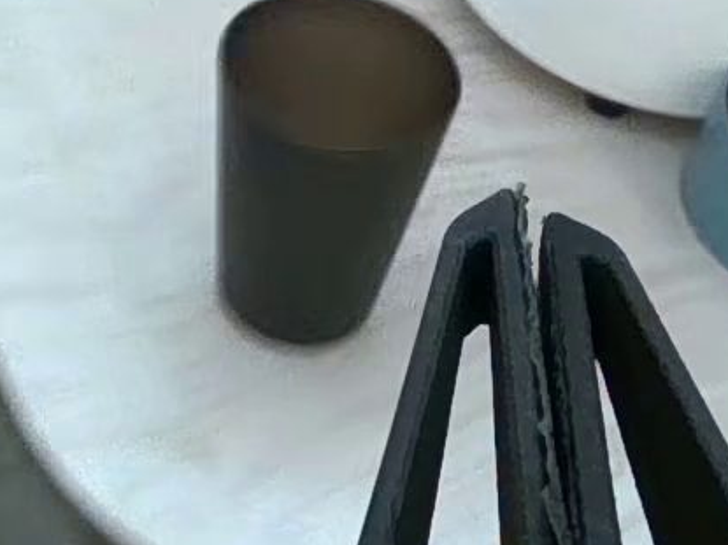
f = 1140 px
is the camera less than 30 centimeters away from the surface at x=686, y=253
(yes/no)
No.
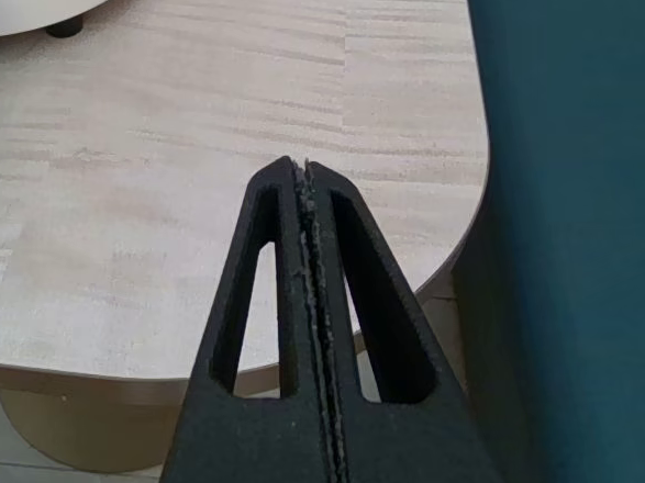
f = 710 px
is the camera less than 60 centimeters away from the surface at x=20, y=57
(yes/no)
Yes.
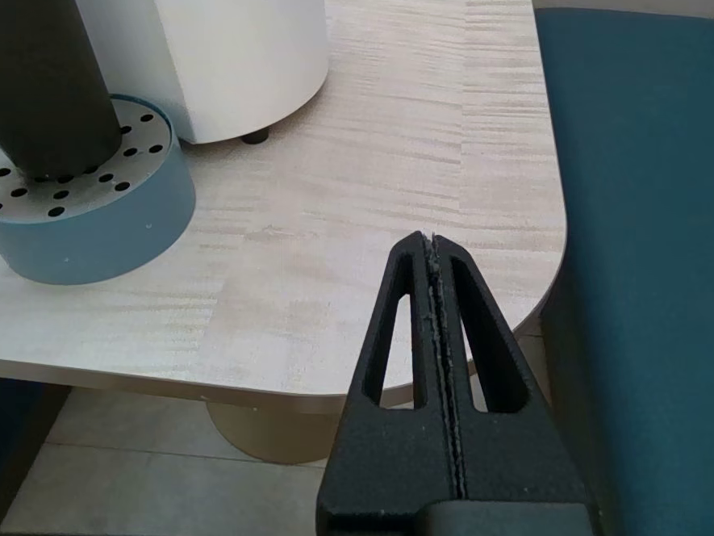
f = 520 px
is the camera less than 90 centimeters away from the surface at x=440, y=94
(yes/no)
Yes.
